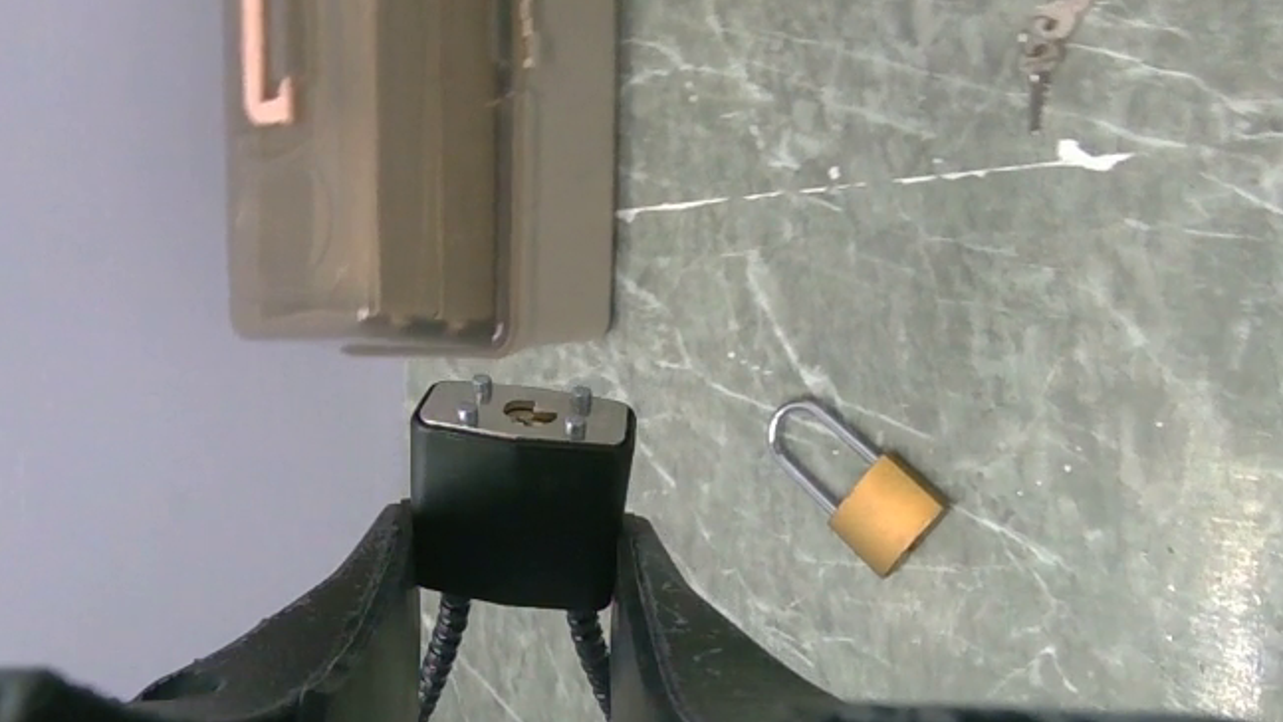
Were both items moved onto the same ray from the camera without changing their distances, which would be the occluded one, the small black padlock at (518, 449) or the brass padlock at (887, 512)? The brass padlock.
Suppose a depth sensor read the brass padlock at (887, 512) as exactly as far away as the small black padlock at (518, 449), and the reading for the small black padlock at (518, 449) was accurate. Was the reading for the brass padlock at (887, 512) too low or too high? Too low.
If the brass padlock at (887, 512) is dragged toward the small black padlock at (518, 449), which side of the brass padlock at (887, 512) trails, right or left? Right.
From the camera's view, which side of the small black padlock at (518, 449) faces away from the brass padlock at (887, 512), right or left, so a sideways reach there won't hit the brass padlock at (887, 512)? Left.
